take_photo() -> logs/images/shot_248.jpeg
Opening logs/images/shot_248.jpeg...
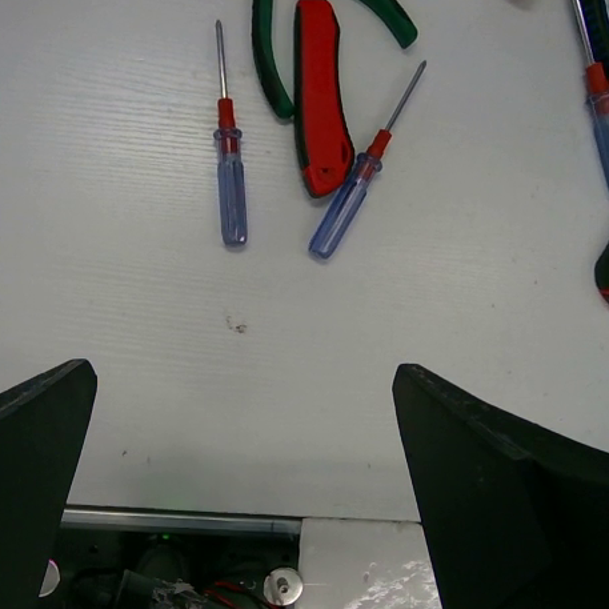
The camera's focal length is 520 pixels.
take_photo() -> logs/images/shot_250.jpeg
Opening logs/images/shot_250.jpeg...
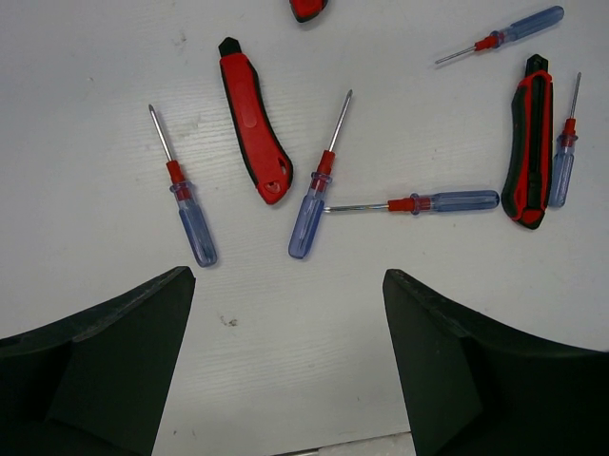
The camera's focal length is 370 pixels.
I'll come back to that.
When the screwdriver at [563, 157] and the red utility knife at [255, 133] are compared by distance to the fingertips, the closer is the red utility knife.
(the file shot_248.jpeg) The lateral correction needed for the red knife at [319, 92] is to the right.
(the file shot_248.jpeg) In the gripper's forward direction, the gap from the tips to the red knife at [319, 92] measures 26.5 cm.
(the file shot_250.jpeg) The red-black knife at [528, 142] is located 30.3 cm from the end effector's fingertips.
